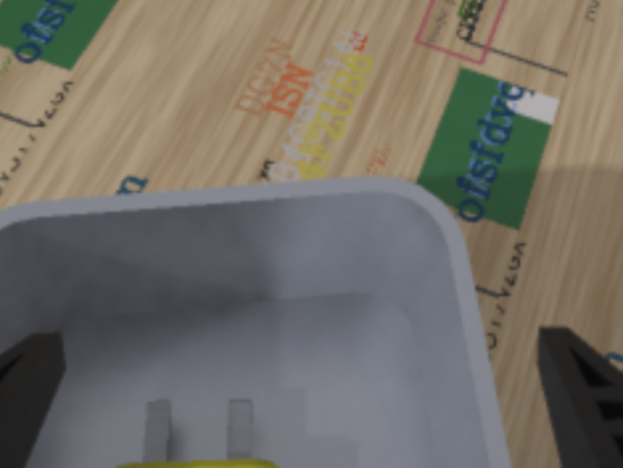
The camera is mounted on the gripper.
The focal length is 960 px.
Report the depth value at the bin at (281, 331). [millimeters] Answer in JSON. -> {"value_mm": 298}
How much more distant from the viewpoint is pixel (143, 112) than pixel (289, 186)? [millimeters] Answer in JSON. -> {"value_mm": 89}
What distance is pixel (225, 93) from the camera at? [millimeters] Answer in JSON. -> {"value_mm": 340}
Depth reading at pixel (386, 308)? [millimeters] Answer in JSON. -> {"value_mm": 303}
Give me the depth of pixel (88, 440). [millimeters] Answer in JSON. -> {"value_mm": 283}
